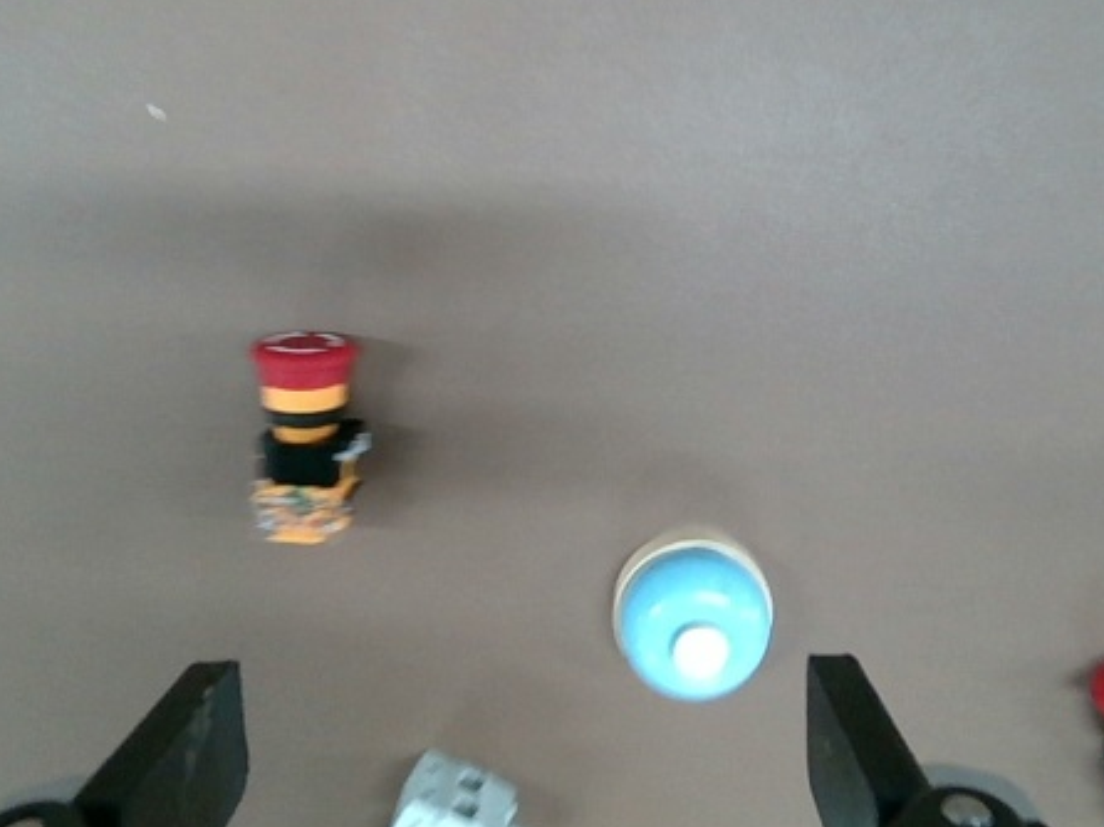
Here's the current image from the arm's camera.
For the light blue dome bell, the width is 6 cm.
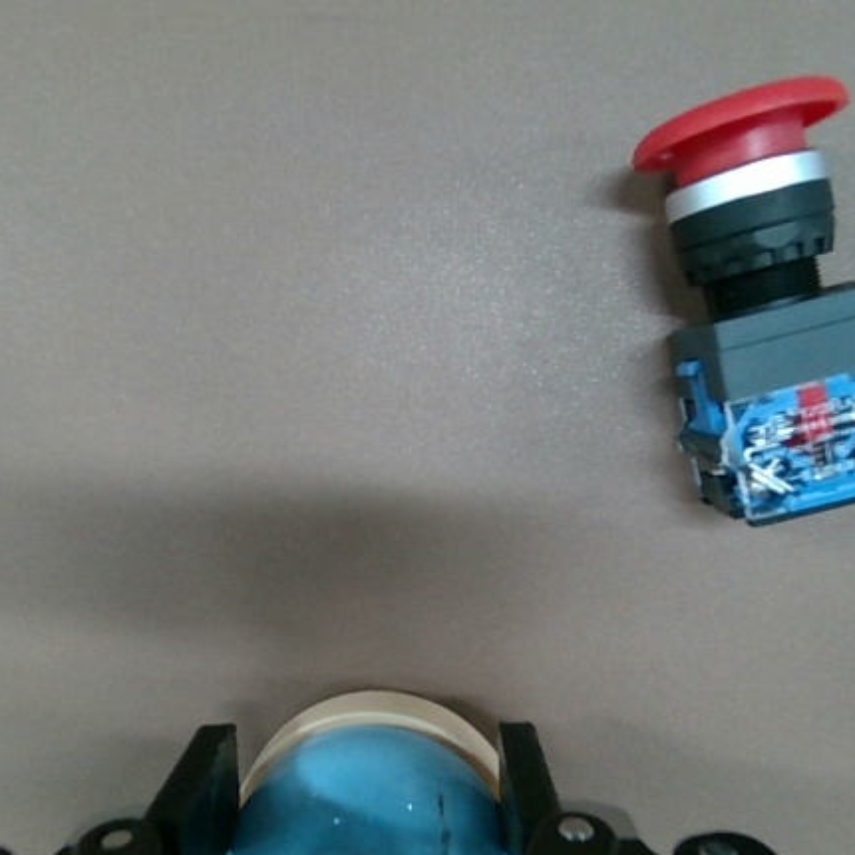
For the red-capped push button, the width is 1 cm.
